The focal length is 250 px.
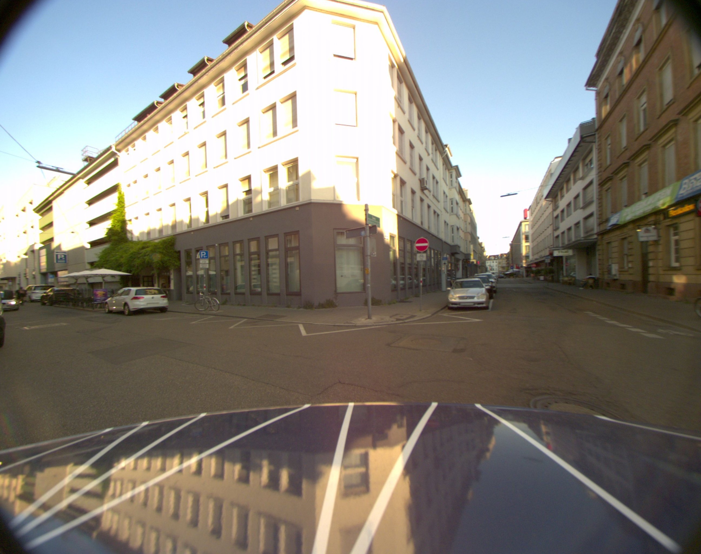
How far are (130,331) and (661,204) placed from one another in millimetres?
23357

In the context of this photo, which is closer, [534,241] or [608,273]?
[608,273]

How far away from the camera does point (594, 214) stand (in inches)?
808

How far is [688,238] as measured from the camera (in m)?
10.4

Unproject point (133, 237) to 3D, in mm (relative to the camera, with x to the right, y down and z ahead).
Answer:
(-19851, -3799, 22361)

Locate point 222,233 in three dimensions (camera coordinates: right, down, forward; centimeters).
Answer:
(-804, -285, 1532)

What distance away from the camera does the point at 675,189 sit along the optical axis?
10.9 metres

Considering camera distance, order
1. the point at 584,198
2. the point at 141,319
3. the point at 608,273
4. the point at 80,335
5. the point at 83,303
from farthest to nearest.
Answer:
the point at 584,198
the point at 608,273
the point at 83,303
the point at 141,319
the point at 80,335

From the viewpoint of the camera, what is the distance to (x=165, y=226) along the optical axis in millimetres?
19171

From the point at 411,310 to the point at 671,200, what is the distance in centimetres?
1256

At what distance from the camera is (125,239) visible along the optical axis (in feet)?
74.8

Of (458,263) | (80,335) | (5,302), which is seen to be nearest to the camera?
(5,302)

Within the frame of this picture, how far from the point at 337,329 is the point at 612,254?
21.6m

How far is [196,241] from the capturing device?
16.9 m

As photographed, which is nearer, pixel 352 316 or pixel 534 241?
pixel 352 316

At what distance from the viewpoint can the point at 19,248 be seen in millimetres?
53023

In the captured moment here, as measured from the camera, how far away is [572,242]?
26.0m

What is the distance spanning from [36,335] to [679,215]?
26290mm

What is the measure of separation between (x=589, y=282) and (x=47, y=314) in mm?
38235

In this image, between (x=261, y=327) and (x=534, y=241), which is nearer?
(x=261, y=327)

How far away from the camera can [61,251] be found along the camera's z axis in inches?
1276

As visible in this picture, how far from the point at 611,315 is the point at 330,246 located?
1200cm

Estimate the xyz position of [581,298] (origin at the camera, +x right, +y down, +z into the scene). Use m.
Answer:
(14.45, 1.18, 15.50)
